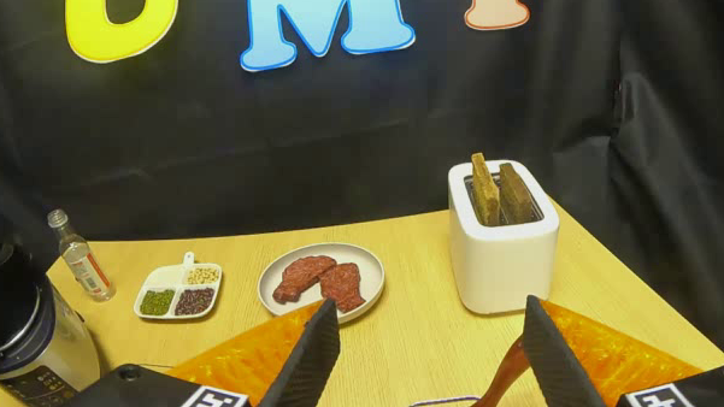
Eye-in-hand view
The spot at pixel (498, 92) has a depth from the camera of 31.8 in.
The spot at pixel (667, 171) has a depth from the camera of 27.7 in.
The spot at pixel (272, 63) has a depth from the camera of 28.1 in.
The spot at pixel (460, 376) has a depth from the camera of 16.1 in.
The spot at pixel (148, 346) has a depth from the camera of 20.0 in.
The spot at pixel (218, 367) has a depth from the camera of 3.9 in.
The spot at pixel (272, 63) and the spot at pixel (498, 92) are 19.9 in apart.
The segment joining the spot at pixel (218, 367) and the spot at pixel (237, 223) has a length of 31.3 in.
